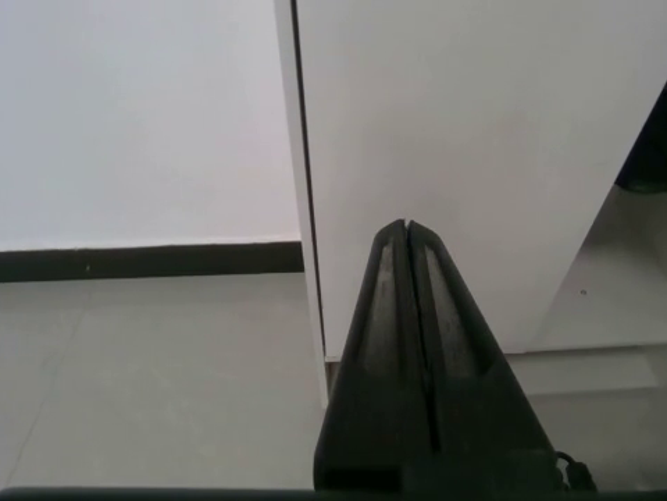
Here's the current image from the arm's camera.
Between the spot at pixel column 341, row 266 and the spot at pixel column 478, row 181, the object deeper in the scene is the spot at pixel column 341, row 266.
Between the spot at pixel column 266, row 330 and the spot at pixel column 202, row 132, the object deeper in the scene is the spot at pixel column 266, row 330.
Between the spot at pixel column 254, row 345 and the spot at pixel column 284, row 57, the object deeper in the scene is the spot at pixel column 254, row 345.
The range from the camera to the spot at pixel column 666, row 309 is 63.1 cm.
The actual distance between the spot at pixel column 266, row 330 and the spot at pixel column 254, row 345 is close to 3.3 cm.
